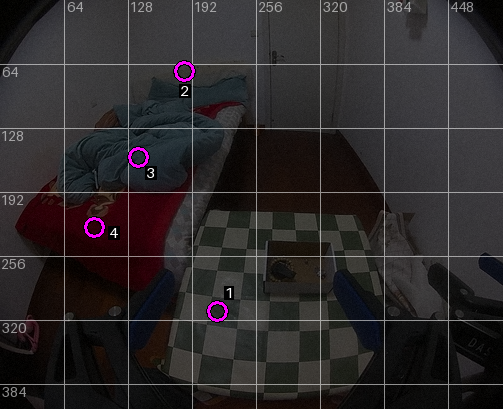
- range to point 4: 0.58 m
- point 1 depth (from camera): 0.44 m
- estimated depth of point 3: 0.70 m
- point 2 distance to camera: 1.73 m
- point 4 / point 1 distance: 0.59 m
